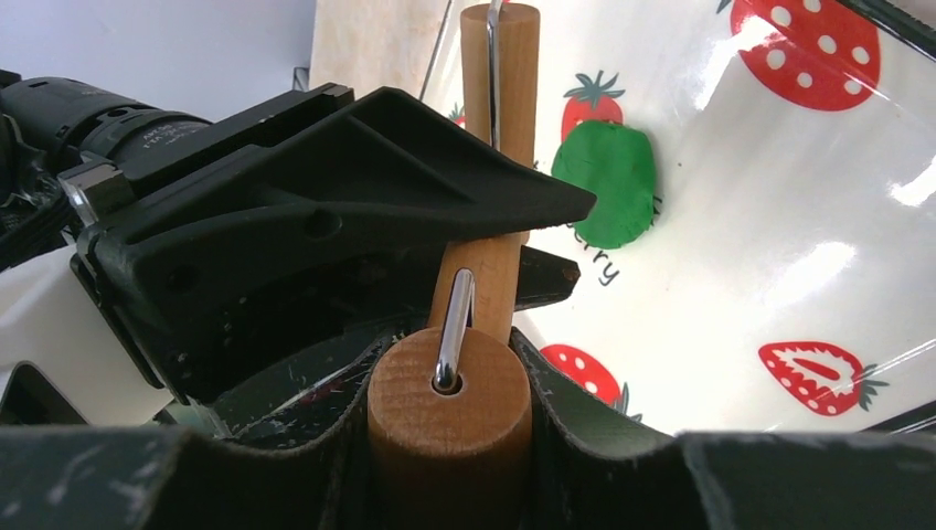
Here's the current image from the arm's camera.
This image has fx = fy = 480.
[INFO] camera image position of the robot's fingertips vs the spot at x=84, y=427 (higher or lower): higher
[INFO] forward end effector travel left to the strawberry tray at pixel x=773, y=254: 6 centimeters
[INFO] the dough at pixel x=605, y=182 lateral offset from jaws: right 8 centimeters
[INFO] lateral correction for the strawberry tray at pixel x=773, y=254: right
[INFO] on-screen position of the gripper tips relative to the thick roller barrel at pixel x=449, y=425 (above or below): above
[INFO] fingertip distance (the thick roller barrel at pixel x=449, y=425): 7 centimeters
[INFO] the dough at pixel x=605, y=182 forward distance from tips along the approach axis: 12 centimeters
